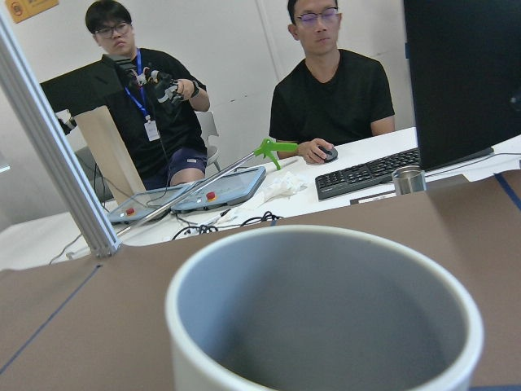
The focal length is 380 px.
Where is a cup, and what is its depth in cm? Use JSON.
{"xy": [290, 307], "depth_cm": 15.1}
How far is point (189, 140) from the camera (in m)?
1.850
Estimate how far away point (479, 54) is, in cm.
60.4
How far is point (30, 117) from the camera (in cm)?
72.5
